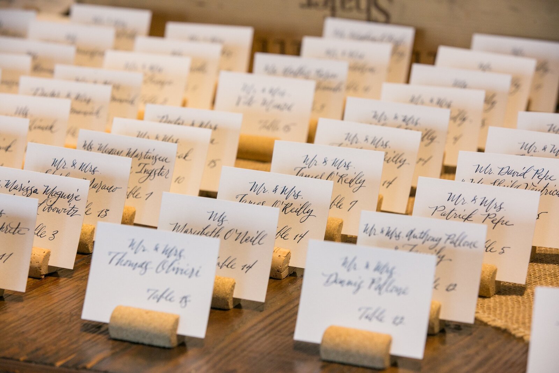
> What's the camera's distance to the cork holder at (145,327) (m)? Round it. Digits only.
0.64
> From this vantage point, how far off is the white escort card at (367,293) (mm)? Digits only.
635
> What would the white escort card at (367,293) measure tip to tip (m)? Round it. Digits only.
0.08
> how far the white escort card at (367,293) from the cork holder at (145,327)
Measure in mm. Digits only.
142
